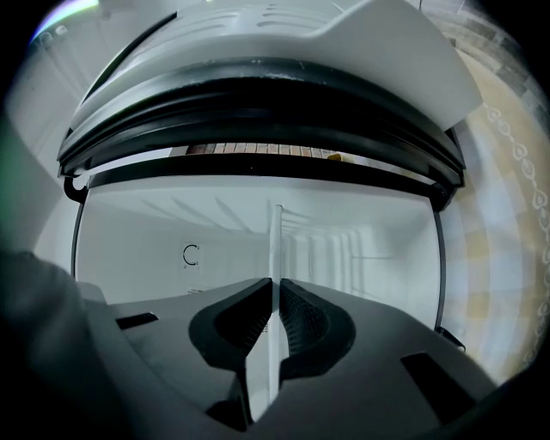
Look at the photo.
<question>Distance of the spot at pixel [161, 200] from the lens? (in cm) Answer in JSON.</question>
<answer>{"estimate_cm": 10.0}</answer>
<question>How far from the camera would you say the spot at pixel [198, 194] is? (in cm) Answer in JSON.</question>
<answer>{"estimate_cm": 9.4}</answer>
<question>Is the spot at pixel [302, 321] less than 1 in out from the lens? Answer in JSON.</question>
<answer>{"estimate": false}</answer>
